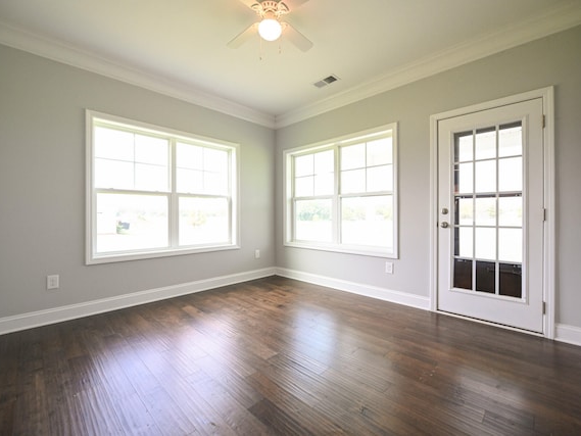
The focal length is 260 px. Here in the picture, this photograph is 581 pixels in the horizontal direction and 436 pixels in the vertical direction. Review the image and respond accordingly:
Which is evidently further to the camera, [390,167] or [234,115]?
[234,115]

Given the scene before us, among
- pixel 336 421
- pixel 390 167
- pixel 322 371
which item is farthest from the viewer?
pixel 390 167

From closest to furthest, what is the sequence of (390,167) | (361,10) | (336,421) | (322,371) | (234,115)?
(336,421), (322,371), (361,10), (390,167), (234,115)

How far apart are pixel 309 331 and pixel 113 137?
299 cm

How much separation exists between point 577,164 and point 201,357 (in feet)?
10.9

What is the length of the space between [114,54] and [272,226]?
302 centimetres

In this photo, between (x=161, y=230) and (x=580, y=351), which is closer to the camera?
(x=580, y=351)

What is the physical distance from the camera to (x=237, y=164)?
4017 millimetres

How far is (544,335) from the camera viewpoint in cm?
226

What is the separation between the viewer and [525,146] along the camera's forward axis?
7.75ft

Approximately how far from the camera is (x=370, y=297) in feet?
10.9

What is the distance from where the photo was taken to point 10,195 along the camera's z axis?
2.28 meters

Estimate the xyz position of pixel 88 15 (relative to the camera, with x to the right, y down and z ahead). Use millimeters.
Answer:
(-1679, -1675, 2135)

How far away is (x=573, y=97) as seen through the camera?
85.8 inches

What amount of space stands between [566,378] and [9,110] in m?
4.73

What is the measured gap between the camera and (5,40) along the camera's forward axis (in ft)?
7.35

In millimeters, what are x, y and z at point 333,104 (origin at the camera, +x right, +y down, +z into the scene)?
(595, -1594, 3705)

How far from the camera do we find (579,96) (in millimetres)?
2161

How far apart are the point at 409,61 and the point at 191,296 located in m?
3.75

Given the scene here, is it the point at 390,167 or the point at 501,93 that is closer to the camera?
the point at 501,93

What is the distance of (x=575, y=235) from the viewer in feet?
7.12

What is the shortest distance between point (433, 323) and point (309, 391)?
162 cm

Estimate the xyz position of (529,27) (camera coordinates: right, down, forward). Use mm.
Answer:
(2040, -1635, 2295)
